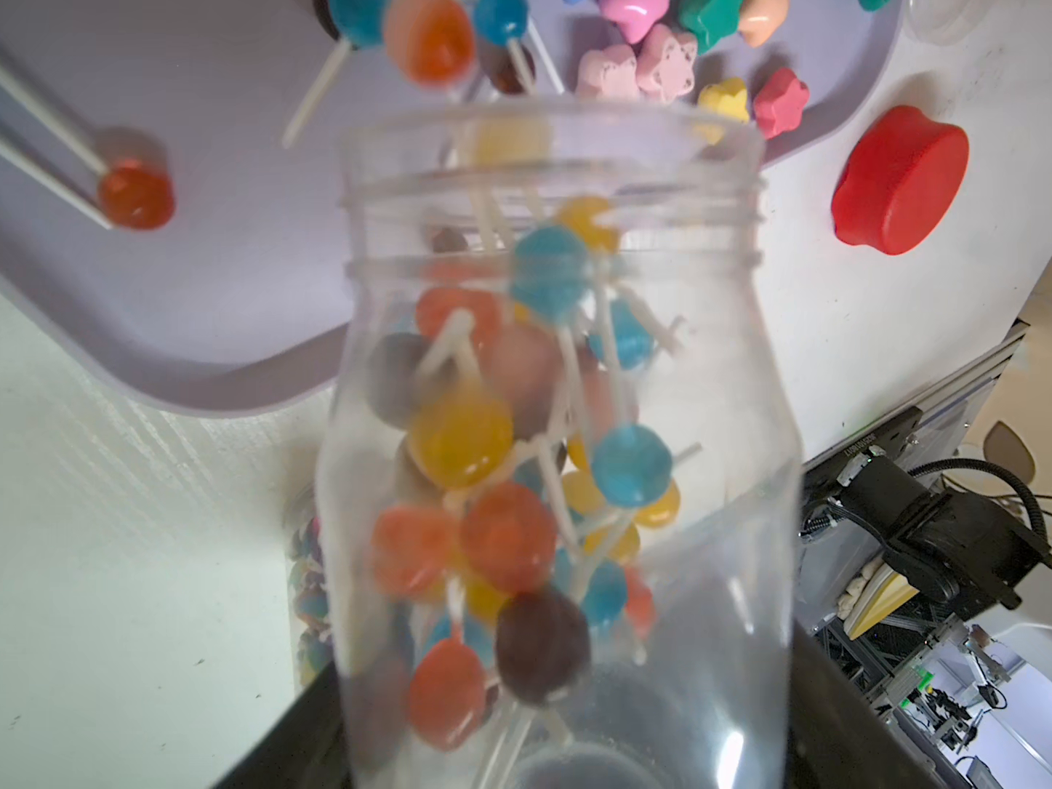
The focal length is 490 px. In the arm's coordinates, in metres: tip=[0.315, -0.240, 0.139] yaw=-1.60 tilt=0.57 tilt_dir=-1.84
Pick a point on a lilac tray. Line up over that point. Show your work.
Lilac tray: pixel (150, 17)
Spot straight below the gripper: (410, 330)
Offset right in the image ≈ -0.040 m
Offset up in the image ≈ 0.093 m
Image right, in the arm's axes = (cos(yaw), sin(yaw)) = (cos(-1.60), sin(-1.60)) = (-0.029, -1.000)
Image up, in the arm's axes = (-sin(yaw), cos(yaw)) = (1.000, -0.029)
Move = offset right × image right + offset up × image up = -0.040 × (-0.029, -1.000) + 0.093 × (1.000, -0.029) = (0.094, 0.037) m
New position = tip + move = (0.315, -0.240) + (0.094, 0.037) = (0.409, -0.203) m
Length of the move = √(0.094² + 0.037²) = 0.101 m
Already lined up (within 0.02 m)? 0.101 ≥ 0.02, so no
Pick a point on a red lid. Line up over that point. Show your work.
Red lid: pixel (906, 166)
Spot straight below the gripper: (410, 330)
Offset right in the image ≈ 0.241 m
Offset up in the image ≈ 0.029 m
Image right, in the arm's axes = (cos(yaw), sin(yaw)) = (cos(-1.60), sin(-1.60)) = (-0.029, -1.000)
Image up, in the arm's axes = (-sin(yaw), cos(yaw)) = (1.000, -0.029)
Move = offset right × image right + offset up × image up = 0.241 × (-0.029, -1.000) + 0.029 × (1.000, -0.029) = (0.022, -0.242) m
New position = tip + move = (0.315, -0.240) + (0.022, -0.242) = (0.337, -0.482) m
Length of the move = √(0.022² + (-0.242)²) = 0.243 m
Already lined up (within 0.02 m)? 0.243 ≥ 0.02, so no
